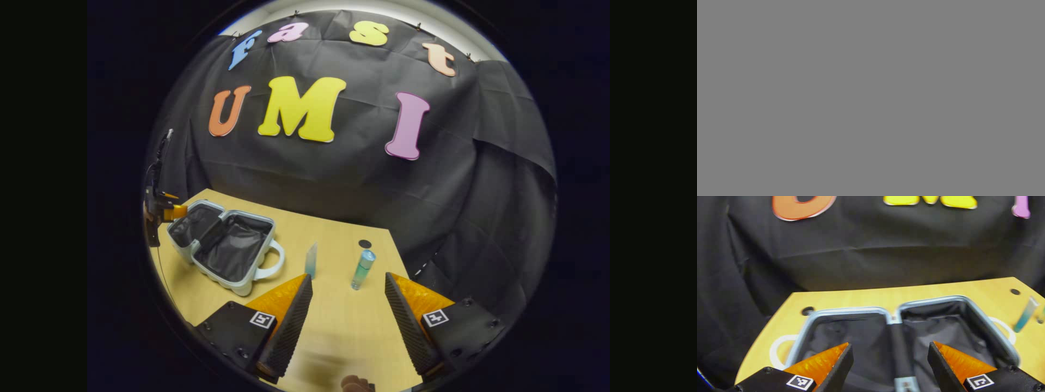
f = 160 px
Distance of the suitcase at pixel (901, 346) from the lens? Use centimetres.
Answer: 24.7
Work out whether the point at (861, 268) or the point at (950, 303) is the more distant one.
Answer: point at (861, 268)
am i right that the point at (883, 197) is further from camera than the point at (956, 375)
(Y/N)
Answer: Y
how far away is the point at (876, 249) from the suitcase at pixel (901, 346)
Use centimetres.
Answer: 35.2
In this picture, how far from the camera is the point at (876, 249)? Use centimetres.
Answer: 47.1
